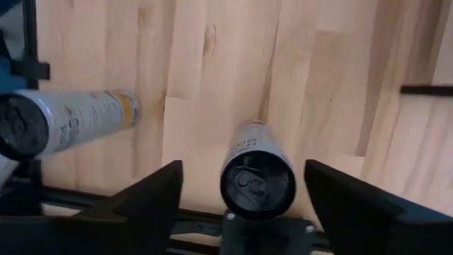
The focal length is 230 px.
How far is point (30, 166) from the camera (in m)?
0.355
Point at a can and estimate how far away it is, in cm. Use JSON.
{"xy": [52, 120], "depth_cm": 17.8}
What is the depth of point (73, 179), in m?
0.357
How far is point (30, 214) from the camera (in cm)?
33.8
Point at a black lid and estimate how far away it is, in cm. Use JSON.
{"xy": [24, 127], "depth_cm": 17.5}
